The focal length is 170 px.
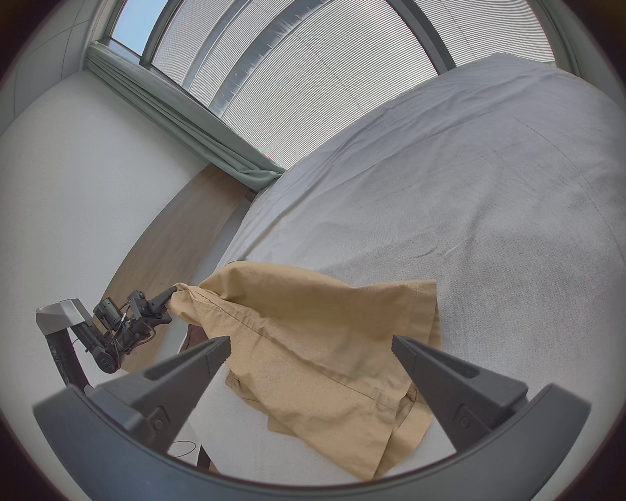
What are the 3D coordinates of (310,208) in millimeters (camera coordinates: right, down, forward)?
(-8, -125, 512)

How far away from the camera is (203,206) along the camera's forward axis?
1.053m

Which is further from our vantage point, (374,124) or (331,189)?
(374,124)

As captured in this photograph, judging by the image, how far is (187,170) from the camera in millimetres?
1090

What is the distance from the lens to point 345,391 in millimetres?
137

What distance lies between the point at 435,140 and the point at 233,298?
0.517m

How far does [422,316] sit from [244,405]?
0.348 meters

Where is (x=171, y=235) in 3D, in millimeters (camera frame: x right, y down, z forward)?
(-849, -93, 858)

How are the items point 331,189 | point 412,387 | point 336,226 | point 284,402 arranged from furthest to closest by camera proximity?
1. point 331,189
2. point 336,226
3. point 284,402
4. point 412,387

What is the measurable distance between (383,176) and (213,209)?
1150mm

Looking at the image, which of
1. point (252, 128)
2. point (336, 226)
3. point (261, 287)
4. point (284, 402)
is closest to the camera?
point (284, 402)

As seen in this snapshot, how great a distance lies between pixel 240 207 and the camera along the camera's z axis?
1312 mm

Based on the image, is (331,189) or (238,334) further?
(331,189)

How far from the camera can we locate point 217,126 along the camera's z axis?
938mm

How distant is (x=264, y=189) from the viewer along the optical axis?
1262 mm

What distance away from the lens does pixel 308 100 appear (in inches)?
34.32

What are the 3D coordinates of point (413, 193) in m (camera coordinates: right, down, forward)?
(0.172, -0.097, 0.266)

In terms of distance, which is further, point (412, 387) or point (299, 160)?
point (299, 160)

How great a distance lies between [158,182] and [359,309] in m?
1.433

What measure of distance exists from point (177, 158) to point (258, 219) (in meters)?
0.965

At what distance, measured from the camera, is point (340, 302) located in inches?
6.47

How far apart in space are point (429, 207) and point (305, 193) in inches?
17.67

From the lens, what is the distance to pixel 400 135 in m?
0.403
